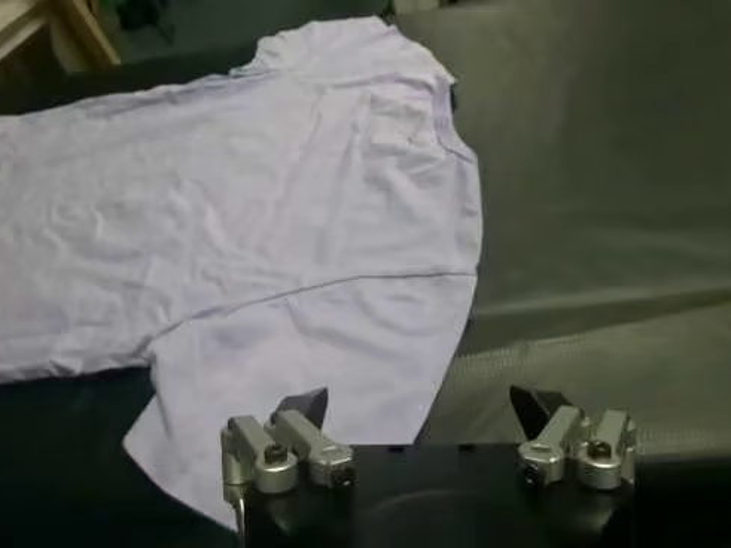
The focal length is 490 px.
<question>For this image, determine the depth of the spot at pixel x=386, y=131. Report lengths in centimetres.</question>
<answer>45.4 centimetres.</answer>
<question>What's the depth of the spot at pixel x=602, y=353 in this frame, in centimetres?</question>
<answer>26.5 centimetres.</answer>
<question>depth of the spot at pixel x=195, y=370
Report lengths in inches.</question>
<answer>12.1 inches.</answer>
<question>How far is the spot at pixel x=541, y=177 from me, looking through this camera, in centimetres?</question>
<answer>37.4 centimetres.</answer>
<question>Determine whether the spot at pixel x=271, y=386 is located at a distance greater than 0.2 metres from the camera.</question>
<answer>Yes.</answer>
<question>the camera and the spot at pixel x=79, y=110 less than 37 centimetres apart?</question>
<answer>No.</answer>
